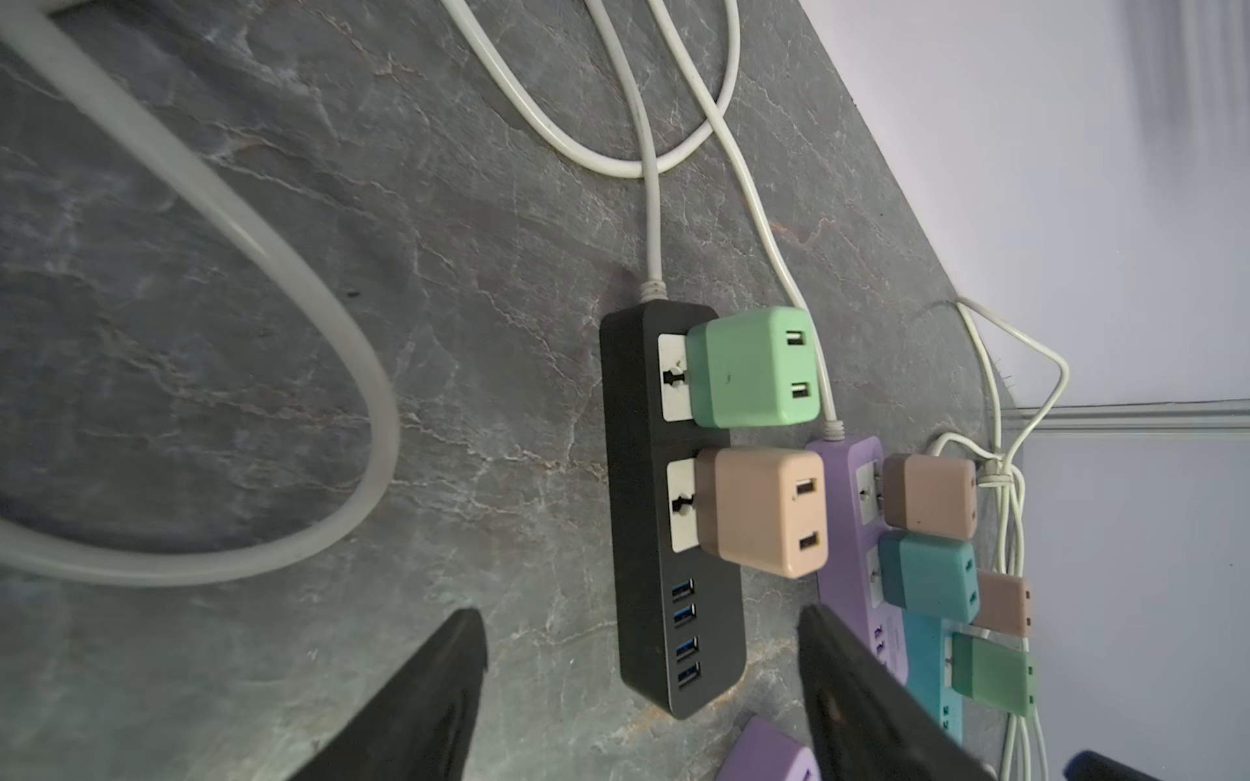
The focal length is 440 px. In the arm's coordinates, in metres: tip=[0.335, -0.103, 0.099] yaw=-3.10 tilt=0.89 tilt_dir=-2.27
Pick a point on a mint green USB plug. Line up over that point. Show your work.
Mint green USB plug: pixel (752, 353)
Spot straight below the gripper: (476, 561)
Gap right in the picture ≈ 0.074 m
Gap up in the picture ≈ 0.070 m
Picture right, in the arm's axes = (cos(yaw), sin(yaw)) = (cos(-3.10), sin(-3.10)) = (-0.999, -0.042)
Picture up, in the arm's axes = (-sin(yaw), cos(yaw)) = (0.042, -0.999)
Move = gap right × picture right + gap up × picture up = 0.074 × (-0.999, -0.042) + 0.070 × (0.042, -0.999) = (-0.071, -0.073) m
Goal = tip + move = (0.335, -0.103) + (-0.071, -0.073) = (0.264, -0.176) m
Length of the move = √((-0.071)² + (-0.073)²) = 0.102 m
Already lined up (within 0.02 m)? 0.102 ≥ 0.02, so no
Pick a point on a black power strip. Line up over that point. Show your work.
Black power strip: pixel (679, 592)
Spot straight below the gripper: (476, 561)
Gap right in the picture ≈ 0.072 m
Gap up in the picture ≈ -0.017 m
Picture right, in the arm's axes = (cos(yaw), sin(yaw)) = (cos(-3.10), sin(-3.10)) = (-0.999, -0.042)
Picture up, in the arm's axes = (-sin(yaw), cos(yaw)) = (0.042, -0.999)
Move = gap right × picture right + gap up × picture up = 0.072 × (-0.999, -0.042) + (-0.017) × (0.042, -0.999) = (-0.073, 0.014) m
Goal = tip + move = (0.335, -0.103) + (-0.073, 0.014) = (0.262, -0.089) m
Length of the move = √((-0.073)² + 0.014²) = 0.074 m
Already lined up (within 0.02 m)? 0.074 ≥ 0.02, so no
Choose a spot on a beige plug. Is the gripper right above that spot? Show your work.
Beige plug: pixel (757, 486)
Spot straight below the gripper: (476, 561)
Gap right in the picture ≈ 0.077 m
Gap up in the picture ≈ 0.025 m
Picture right, in the arm's axes = (cos(yaw), sin(yaw)) = (cos(-3.10), sin(-3.10)) = (-0.999, -0.042)
Picture up, in the arm's axes = (-sin(yaw), cos(yaw)) = (0.042, -0.999)
Move = gap right × picture right + gap up × picture up = 0.077 × (-0.999, -0.042) + 0.025 × (0.042, -0.999) = (-0.076, -0.028) m
Goal = tip + move = (0.335, -0.103) + (-0.076, -0.028) = (0.259, -0.131) m
Length of the move = √((-0.076)² + (-0.028)²) = 0.081 m
Lined up (within 0.02 m)? 0.081 ≥ 0.02, so no
